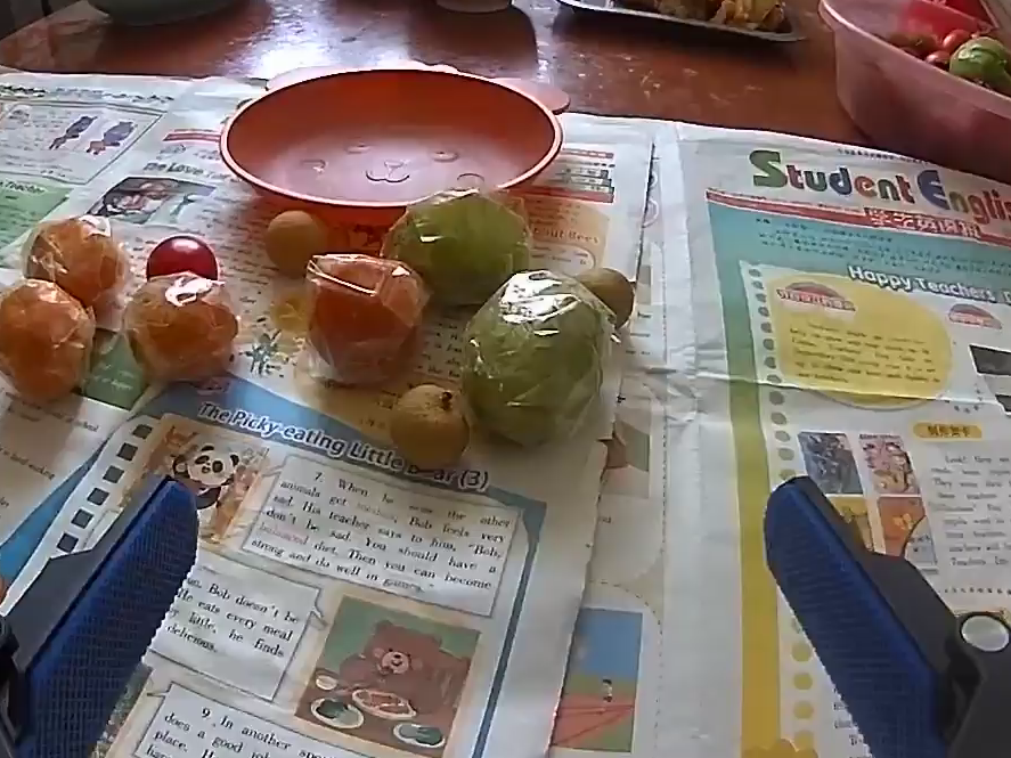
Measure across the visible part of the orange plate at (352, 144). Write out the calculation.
True span ~ 15.7 cm
Edge pixels: (221, 151), (561, 137)
Apparent span = sqrt((561 - 221)**2 + (151 - 137)**2) = 340 px
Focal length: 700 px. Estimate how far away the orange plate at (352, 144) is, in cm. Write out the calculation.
Depth = focal length * true span / apparent span = 700 * 15.7 / 340 = 32.3 cm
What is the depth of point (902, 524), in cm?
18.6
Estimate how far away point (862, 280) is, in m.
0.279
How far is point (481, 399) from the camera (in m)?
0.200
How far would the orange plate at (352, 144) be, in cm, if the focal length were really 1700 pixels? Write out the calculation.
Depth = focal length * true span / apparent span = 1700 * 15.7 / 340 = 78.5 cm
